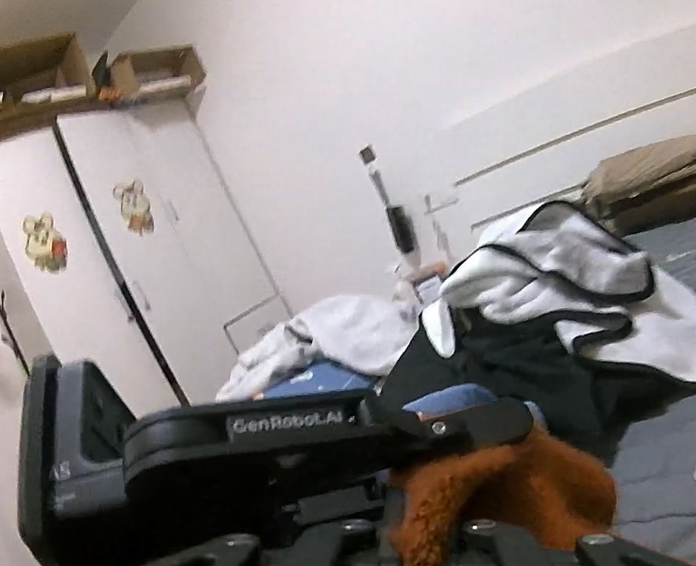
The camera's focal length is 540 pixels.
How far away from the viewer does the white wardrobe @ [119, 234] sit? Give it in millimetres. 2094
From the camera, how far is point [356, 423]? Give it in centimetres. 13.6
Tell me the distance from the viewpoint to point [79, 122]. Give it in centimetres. 209.0
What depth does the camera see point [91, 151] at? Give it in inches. 82.8
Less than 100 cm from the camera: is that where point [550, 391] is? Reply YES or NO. YES
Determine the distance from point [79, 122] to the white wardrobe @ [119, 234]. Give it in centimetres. 57.0
